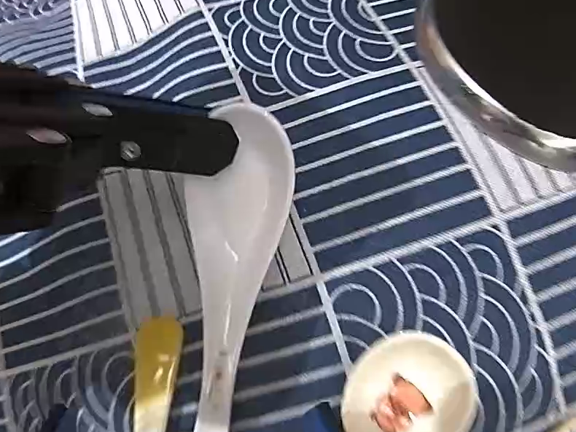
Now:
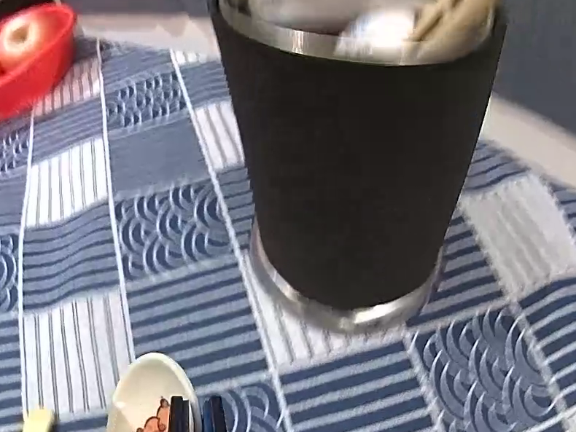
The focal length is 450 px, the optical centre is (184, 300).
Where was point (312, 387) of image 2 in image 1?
[548, 238]
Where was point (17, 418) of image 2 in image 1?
[118, 324]
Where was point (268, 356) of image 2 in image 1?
[487, 196]
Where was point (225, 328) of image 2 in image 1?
[421, 157]
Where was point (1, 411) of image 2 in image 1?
[91, 319]
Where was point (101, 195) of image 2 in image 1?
[188, 7]
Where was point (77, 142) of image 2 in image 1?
out of view
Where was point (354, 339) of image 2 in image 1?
out of view
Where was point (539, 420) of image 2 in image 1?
out of view
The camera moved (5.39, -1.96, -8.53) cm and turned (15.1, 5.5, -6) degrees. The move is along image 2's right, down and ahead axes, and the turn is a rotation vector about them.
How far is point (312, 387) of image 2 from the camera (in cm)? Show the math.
Same point in image 1: (548, 238)
Lens distortion: too large to triangulate
Depth ≈ 21.8 cm
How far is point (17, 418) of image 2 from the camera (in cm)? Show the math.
Same point in image 1: (118, 324)
Lens distortion: too large to triangulate
Depth ≈ 25.1 cm
